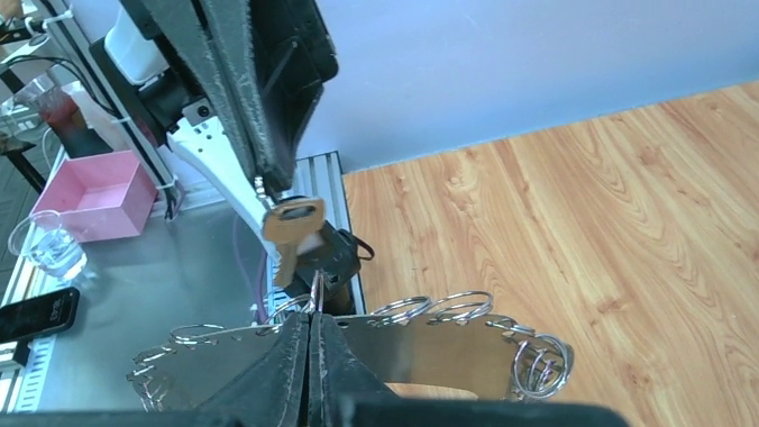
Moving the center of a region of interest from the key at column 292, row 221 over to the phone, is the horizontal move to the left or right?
Left
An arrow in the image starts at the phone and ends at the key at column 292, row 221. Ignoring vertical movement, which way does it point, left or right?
Right
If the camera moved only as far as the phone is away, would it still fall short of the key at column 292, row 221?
No
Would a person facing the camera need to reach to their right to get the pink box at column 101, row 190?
Yes
